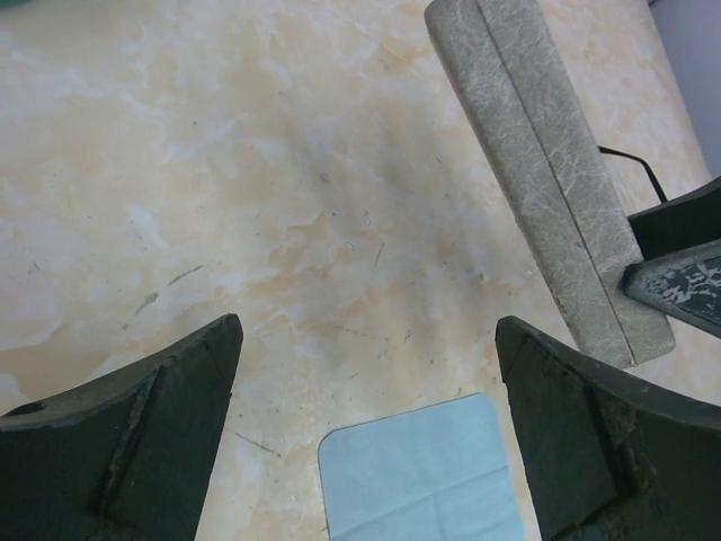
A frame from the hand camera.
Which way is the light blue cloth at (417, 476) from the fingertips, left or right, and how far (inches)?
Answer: Right by 1.2 inches
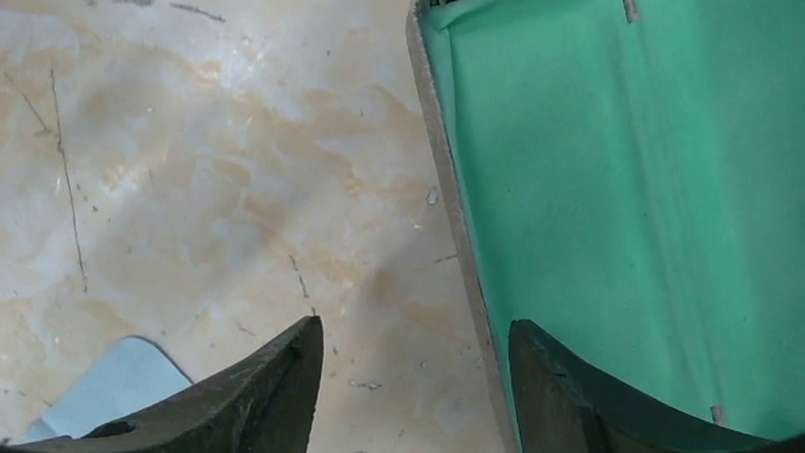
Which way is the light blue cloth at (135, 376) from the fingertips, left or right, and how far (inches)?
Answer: Left by 4.0 inches
